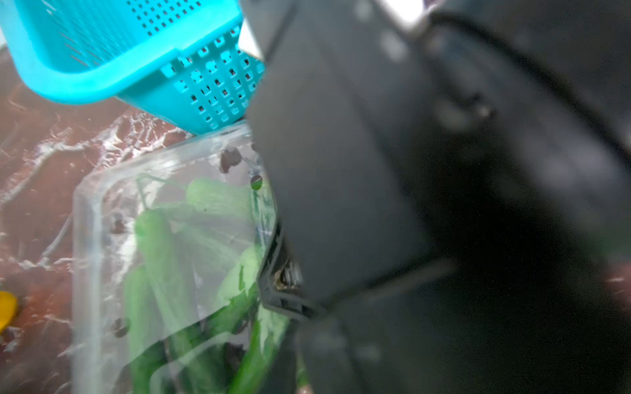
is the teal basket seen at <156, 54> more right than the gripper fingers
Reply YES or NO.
NO
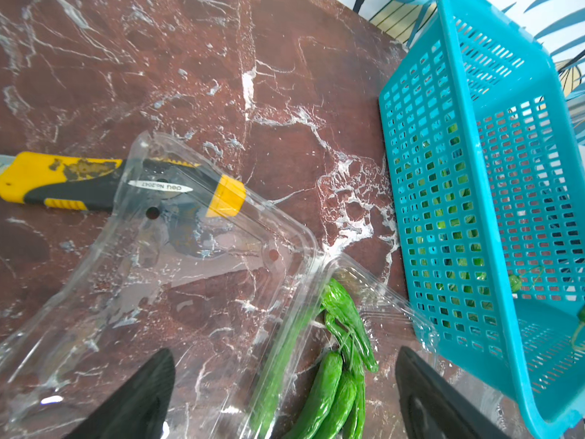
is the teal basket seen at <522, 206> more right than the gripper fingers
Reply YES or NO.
YES
